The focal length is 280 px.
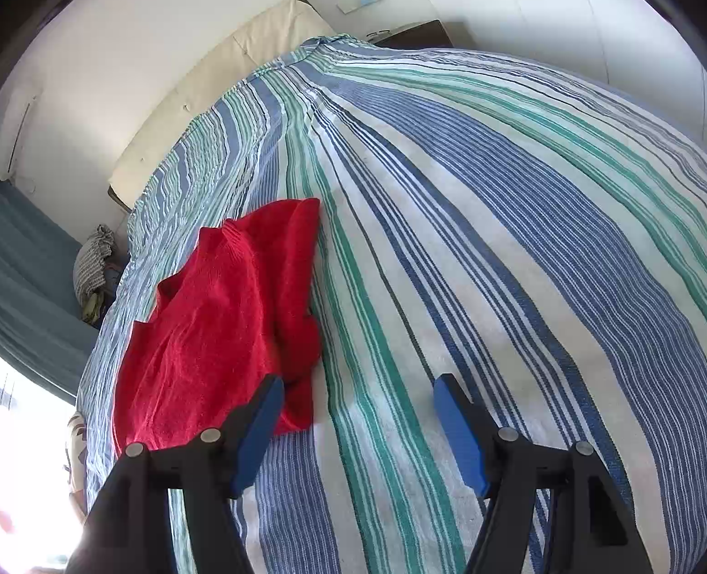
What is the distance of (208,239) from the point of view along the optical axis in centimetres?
31.6

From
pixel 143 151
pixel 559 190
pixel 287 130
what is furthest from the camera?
pixel 143 151

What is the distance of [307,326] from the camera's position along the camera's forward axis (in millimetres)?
173

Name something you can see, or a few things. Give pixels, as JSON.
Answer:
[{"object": "dark bedside table", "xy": [413, 34]}]

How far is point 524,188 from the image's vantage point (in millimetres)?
135

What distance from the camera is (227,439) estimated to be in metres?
0.069

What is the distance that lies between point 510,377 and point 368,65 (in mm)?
694

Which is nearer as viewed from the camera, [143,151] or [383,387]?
[383,387]

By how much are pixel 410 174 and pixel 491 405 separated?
0.163 metres

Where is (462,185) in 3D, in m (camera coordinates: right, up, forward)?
(0.069, 0.065, 0.162)

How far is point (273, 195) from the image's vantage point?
12.68 inches

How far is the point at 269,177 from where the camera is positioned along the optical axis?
1.222ft

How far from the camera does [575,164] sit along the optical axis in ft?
0.393

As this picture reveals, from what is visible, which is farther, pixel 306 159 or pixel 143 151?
pixel 143 151

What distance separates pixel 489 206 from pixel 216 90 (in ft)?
4.963

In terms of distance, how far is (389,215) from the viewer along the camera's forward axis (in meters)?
0.188

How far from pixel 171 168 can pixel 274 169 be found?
1190 mm

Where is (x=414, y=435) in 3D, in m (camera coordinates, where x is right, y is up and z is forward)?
(0.028, -0.067, 0.113)
